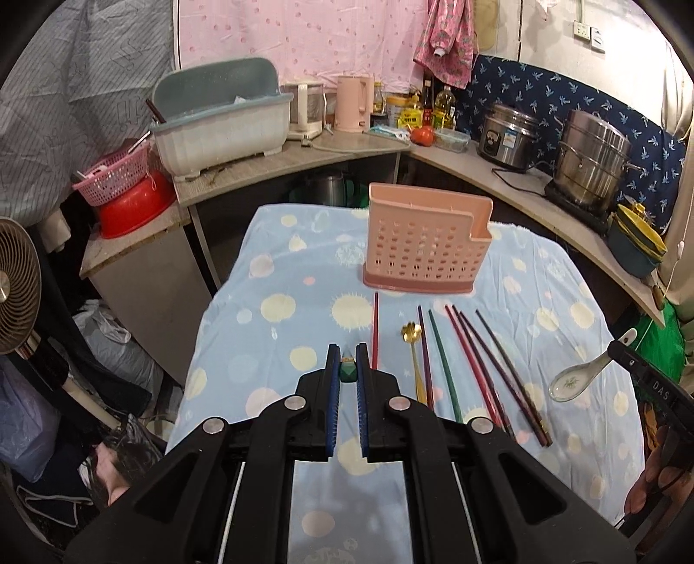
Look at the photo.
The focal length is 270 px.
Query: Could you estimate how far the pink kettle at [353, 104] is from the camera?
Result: 87.4 centimeters
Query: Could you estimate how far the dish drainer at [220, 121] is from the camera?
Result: 53.0 centimeters
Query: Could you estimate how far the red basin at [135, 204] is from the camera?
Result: 54.8 centimeters
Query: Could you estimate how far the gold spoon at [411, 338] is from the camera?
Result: 34.4 centimeters
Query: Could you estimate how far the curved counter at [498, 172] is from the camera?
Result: 83.7 centimeters
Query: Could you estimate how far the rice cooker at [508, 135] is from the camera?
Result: 79.6 centimeters
